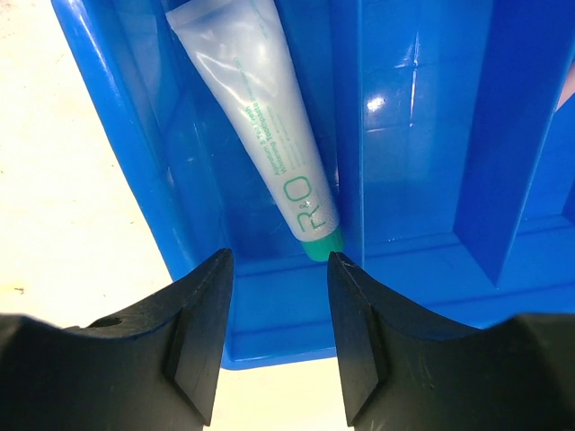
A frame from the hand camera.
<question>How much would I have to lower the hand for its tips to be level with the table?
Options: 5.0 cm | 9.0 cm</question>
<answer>9.0 cm</answer>
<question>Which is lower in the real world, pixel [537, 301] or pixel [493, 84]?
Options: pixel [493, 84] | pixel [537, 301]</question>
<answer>pixel [493, 84]</answer>
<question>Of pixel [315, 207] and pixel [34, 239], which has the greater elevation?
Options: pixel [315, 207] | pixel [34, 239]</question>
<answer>pixel [315, 207]</answer>
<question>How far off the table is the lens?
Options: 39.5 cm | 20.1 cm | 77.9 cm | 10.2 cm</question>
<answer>20.1 cm</answer>
